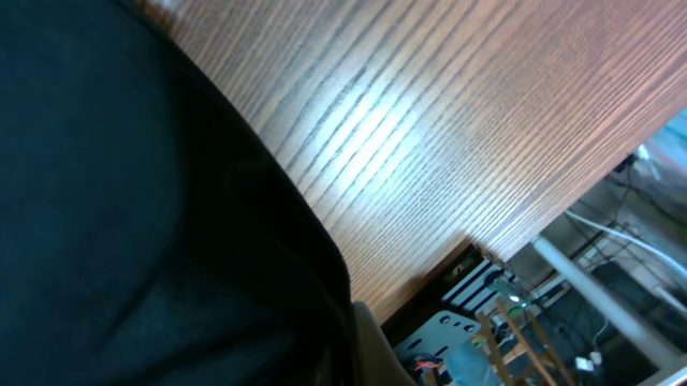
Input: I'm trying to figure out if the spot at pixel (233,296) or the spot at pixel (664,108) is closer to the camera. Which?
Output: The spot at pixel (233,296)
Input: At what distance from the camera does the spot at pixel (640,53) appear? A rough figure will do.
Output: 22 cm
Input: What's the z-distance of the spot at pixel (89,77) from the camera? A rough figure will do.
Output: 16 cm
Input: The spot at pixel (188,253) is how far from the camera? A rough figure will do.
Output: 21 cm
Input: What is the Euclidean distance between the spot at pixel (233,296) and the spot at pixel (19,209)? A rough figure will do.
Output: 12 cm
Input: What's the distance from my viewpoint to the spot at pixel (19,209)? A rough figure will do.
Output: 18 cm
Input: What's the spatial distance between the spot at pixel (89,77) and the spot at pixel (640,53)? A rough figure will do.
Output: 32 cm
